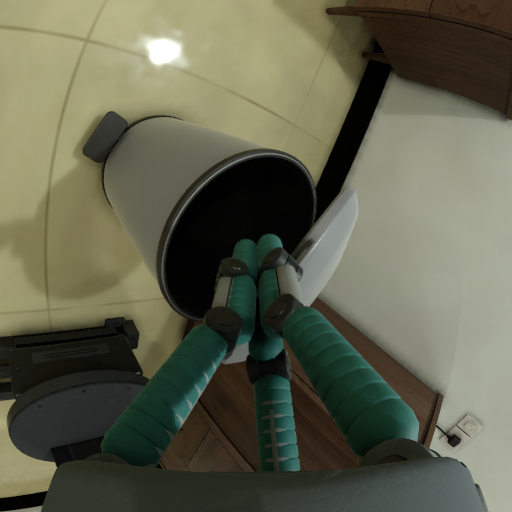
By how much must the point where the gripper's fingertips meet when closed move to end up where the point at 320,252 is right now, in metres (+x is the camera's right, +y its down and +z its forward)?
(0.046, -0.005, 0.027)

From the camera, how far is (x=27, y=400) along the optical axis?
0.31 metres

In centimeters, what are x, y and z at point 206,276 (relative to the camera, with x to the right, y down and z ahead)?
(-8.6, 3.6, 45.3)

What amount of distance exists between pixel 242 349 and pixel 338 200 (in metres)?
0.15

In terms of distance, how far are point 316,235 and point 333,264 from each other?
2.03 inches

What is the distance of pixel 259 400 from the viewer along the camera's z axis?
9.7cm

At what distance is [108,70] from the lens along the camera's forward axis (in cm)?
34.8

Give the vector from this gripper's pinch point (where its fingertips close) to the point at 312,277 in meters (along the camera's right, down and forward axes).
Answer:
(0.041, 0.014, 0.030)

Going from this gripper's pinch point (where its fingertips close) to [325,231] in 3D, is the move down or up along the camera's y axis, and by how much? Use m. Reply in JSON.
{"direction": "up", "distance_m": 0.021}

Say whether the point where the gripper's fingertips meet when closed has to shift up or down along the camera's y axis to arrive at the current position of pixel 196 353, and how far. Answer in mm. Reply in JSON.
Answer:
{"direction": "down", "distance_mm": 29}

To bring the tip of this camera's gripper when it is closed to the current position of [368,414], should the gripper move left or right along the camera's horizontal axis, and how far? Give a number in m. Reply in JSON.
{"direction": "right", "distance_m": 0.020}

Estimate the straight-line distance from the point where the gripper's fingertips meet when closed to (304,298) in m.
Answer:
0.06

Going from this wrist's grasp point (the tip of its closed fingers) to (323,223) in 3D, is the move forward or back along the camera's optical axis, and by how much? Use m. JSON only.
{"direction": "forward", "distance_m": 0.028}

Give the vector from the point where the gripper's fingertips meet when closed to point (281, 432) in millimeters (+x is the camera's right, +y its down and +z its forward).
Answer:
(8, 65, -82)

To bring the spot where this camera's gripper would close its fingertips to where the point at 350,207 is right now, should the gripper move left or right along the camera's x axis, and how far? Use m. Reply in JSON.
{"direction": "right", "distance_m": 0.081}

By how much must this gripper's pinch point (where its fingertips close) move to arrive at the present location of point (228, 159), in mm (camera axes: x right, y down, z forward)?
(-29, -96, 76)

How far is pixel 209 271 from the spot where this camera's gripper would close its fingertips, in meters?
0.31

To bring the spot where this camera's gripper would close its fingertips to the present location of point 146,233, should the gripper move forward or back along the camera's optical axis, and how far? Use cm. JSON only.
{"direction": "forward", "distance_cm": 10.8}

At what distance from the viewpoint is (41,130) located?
0.33 m
